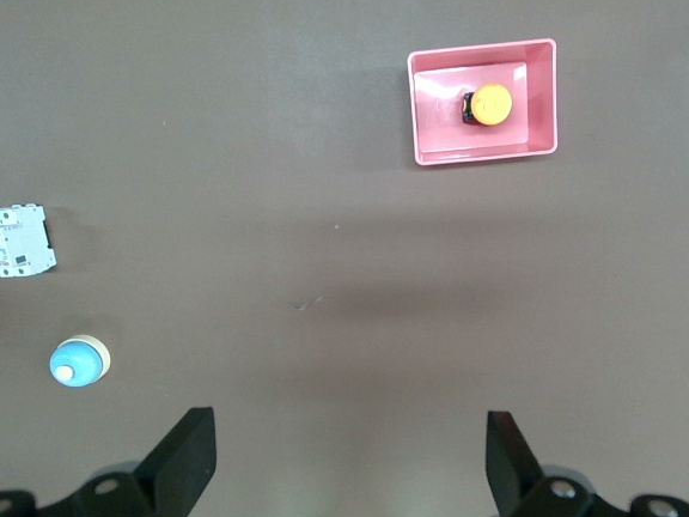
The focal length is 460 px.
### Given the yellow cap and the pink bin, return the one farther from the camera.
the pink bin

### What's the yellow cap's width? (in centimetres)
3.9cm

